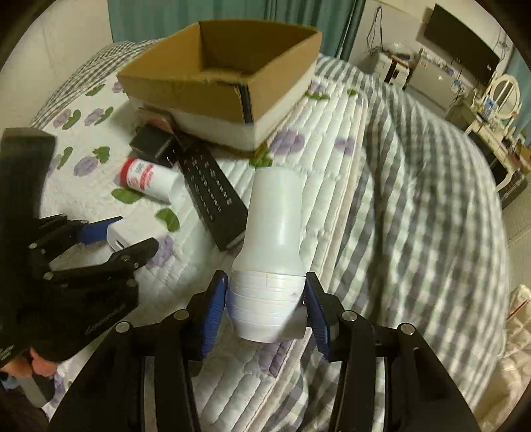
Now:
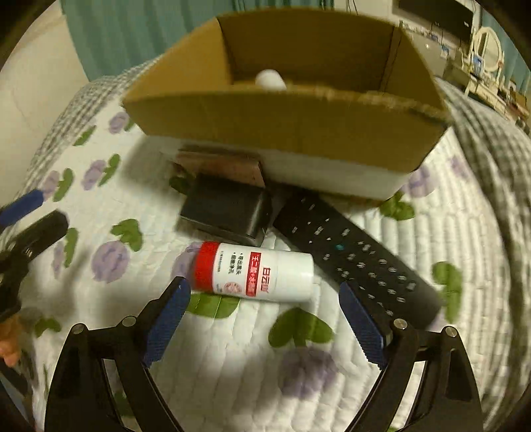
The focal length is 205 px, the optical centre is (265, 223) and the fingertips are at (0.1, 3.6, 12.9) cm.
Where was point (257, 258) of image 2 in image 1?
[150, 167]
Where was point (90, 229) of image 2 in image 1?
[80, 148]
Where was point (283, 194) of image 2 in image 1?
[187, 140]
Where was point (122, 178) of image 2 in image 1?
[110, 122]
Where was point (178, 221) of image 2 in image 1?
[131, 151]
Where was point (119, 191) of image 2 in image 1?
[106, 129]
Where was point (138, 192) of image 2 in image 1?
[116, 132]
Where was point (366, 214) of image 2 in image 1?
[238, 161]
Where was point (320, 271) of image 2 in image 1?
[188, 188]
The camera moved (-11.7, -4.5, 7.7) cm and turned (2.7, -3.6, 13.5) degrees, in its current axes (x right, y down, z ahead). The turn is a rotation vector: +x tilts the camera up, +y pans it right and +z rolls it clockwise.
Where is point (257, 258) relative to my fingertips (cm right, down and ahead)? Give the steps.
In image 1: (150, 167)
Lens distortion: too large to triangulate
Depth ≈ 12.4 cm
Right of the camera = (x - centre x) · depth / focal length = (257 - 265) · 12.4 / 205 = -0.5 cm
Down from the camera = (y - centre y) · depth / focal length = (258 - 223) · 12.4 / 205 = 2.1 cm
Offset = (right, down, depth) - fingertips = (-0.5, 2.1, 12.4) - (0.1, 3.6, 12.9) = (-0.6, -1.5, -0.5) cm
Would the fingertips close on that exact spot? maybe
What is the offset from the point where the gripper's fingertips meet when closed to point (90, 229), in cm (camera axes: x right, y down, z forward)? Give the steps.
In image 1: (80, 148)
Lens distortion: too large to triangulate
Depth ≈ 15.9 cm
Right of the camera ≈ -18.7 cm
Down from the camera ≈ 0.6 cm
Offset = (right, down, depth) - fingertips = (-18.7, 0.6, 15.9) - (0.1, 3.6, 12.9) = (-18.8, -3.0, 3.0) cm
Would the fingertips close on that exact spot? no
